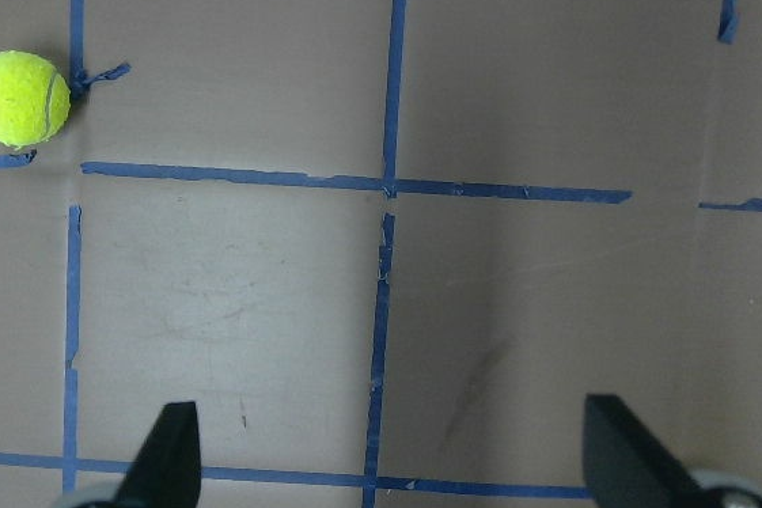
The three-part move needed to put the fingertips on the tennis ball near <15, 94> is 22.7 cm left, 9.0 cm up and 26.5 cm forward.
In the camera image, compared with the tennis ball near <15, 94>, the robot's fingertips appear lower.
